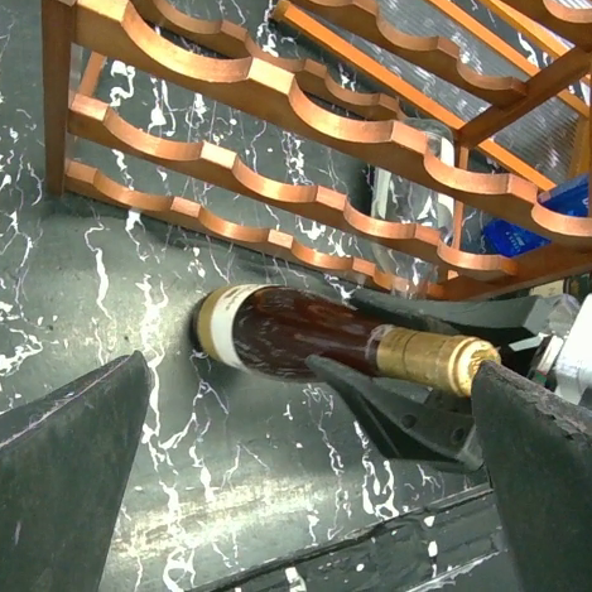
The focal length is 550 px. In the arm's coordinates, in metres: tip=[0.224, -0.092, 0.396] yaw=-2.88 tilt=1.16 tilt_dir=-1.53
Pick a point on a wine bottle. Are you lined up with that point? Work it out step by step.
Wine bottle: pixel (266, 326)
Going straight down, the gripper lands at: (121, 402)
Offset right in the picture ≈ 0.071 m
Offset up in the picture ≈ 0.047 m
Picture right, in the arm's axes = (cos(yaw), sin(yaw)) = (cos(-2.88), sin(-2.88)) = (-0.966, -0.259)
Picture up, in the arm's axes = (-sin(yaw), cos(yaw)) = (0.259, -0.966)
Move = offset right × picture right + offset up × picture up = 0.071 × (-0.966, -0.259) + 0.047 × (0.259, -0.966) = (-0.056, -0.064) m
Target = tip + move = (0.224, -0.092) + (-0.056, -0.064) = (0.168, -0.156) m
Length of the move = √((-0.056)² + (-0.064)²) = 0.085 m
Lined up (within 0.02 m)? 0.085 ≥ 0.02, so no
